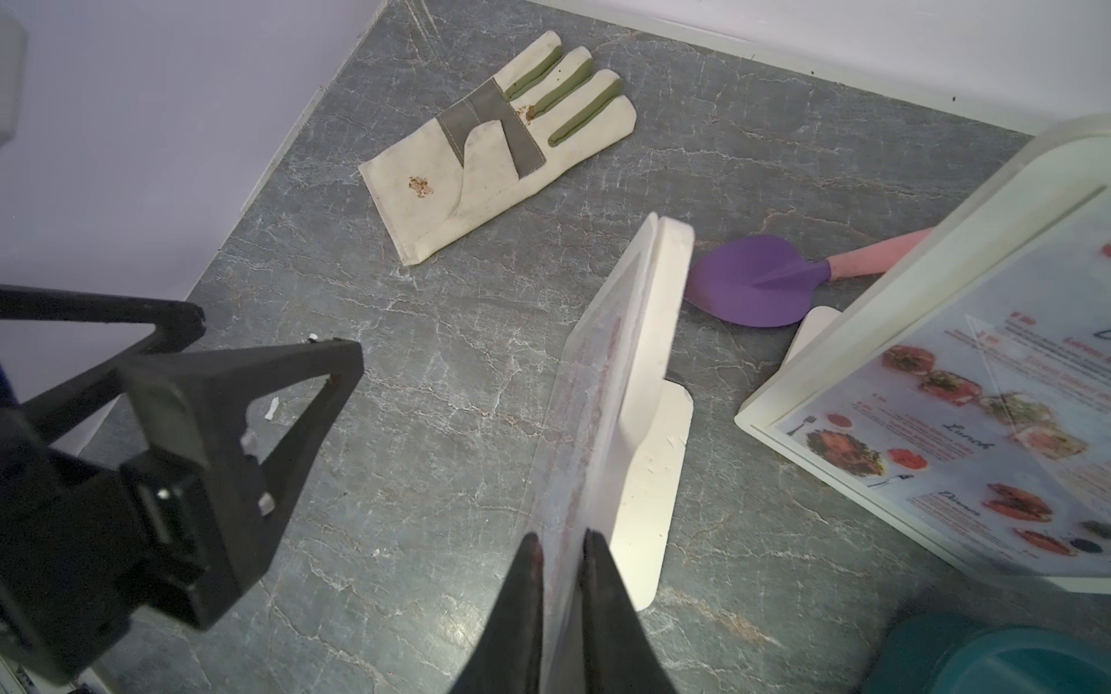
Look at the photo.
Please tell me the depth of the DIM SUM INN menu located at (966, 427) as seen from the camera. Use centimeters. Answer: 17.0 cm
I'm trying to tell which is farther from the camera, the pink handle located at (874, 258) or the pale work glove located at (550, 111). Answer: The pale work glove
